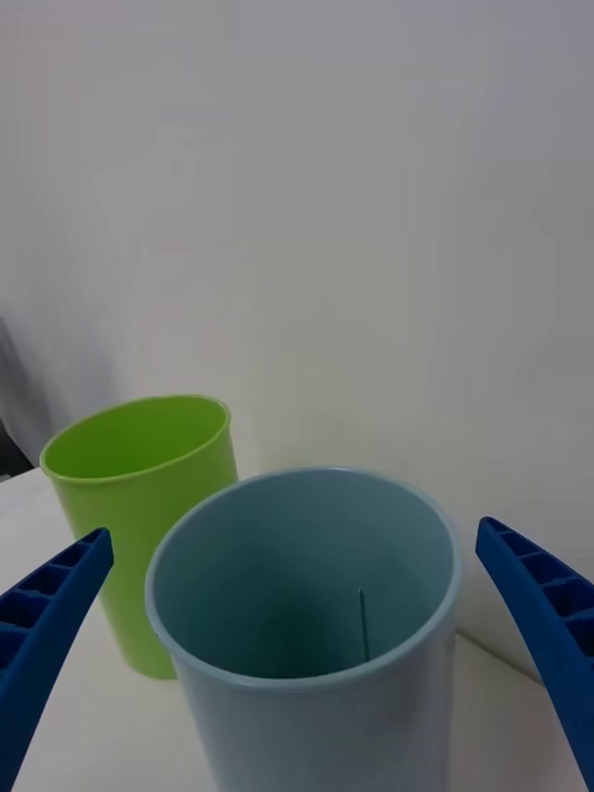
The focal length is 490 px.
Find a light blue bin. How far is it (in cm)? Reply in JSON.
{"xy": [309, 717], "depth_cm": 19.5}
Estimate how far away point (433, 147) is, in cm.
31.5
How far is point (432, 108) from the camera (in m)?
0.306
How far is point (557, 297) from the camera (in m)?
0.290
